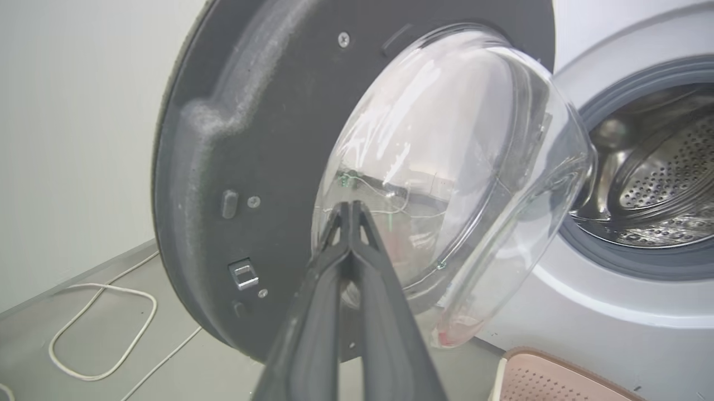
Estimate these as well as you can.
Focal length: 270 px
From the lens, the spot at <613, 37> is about 346mm away.
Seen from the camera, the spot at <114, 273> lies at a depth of 765mm.
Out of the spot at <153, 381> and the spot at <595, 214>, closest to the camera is the spot at <153, 381>.
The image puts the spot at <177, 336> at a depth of 618mm.
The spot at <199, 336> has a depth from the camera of 625mm.
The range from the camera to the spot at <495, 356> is 623mm.
